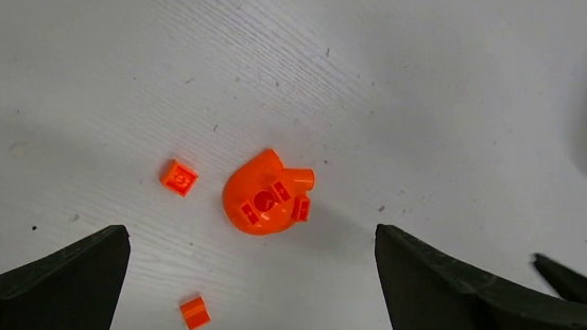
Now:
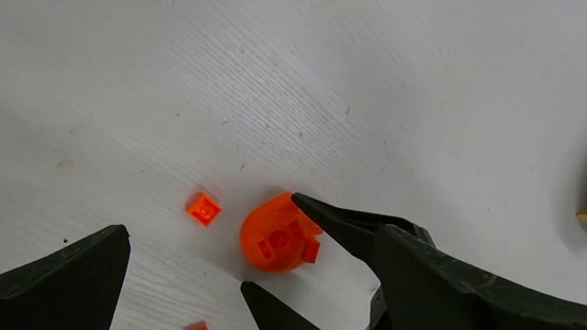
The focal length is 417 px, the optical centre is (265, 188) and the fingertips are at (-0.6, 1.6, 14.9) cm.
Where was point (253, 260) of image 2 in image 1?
[239, 225]
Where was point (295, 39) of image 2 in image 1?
out of view
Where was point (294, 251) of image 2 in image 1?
[283, 212]
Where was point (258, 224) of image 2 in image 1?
[240, 187]
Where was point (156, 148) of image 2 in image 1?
[116, 117]
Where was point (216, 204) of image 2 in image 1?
[191, 170]
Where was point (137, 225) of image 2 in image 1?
[109, 203]
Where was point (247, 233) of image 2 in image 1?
[230, 198]
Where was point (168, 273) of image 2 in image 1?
[151, 248]
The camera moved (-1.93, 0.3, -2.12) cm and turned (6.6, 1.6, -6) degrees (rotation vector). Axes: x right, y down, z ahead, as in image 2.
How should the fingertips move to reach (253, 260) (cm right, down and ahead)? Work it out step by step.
Same point in image 1: (239, 225)
Lens distortion: small
With the camera's turn undone = (239, 225) rotated by (-6.6, -1.6, 6) degrees = (220, 271)
Disparity in x = 220 - 253 = -33 px
Pixels from centre = 220 - 265 = -45 px
Depth = (focal length * move right - pixels from centre * move ahead) / disparity = (417 * (-1.93) - (-45) * (-2.12)) / (-33) = (-804.81 - 95.4) / (-33) = -900.21 / (-33) = 27.3 cm
Right of the camera = (x - centre x) * depth / focal length = (253 - 265) * 27.3 / 417 = -0.8 cm
Down from the camera = (y - centre y) * depth / focal length = (260 - 188) * 27.3 / 417 = 4.7 cm
Offset = (right, down, depth) - fingertips = (-0.8, 4.7, 27.3) - (-0.6, 1.6, 14.9) = (-0.2, 3.1, 12.4) cm
Would closing now pinch that exact spot? no
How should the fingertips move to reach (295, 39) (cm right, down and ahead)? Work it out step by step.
Same point in image 1: out of view, so can't triangulate
Depth by eye ~ 26.6 cm
Right of the camera = (x - centre x) * depth / focal length = (295 - 265) * 26.6 / 417 = 1.9 cm
Down from the camera = (y - centre y) * depth / focal length = (39 - 188) * 26.6 / 417 = -9.5 cm
Offset = (right, down, depth) - fingertips = (1.9, -9.5, 26.6) - (-0.6, 1.6, 14.9) = (2.5, -11.1, 11.7) cm
Would closing now pinch that exact spot? no
